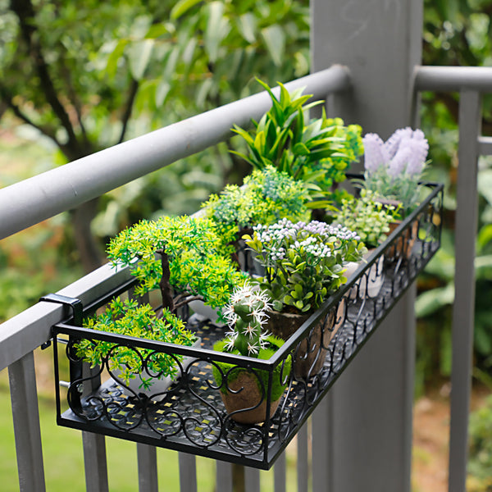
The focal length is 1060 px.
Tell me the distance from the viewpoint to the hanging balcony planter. ~4.8 ft
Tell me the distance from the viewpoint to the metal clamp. ~4.5 ft
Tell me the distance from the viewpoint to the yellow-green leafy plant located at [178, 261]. ~4.8 ft
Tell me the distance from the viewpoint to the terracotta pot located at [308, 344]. ~4.7 ft
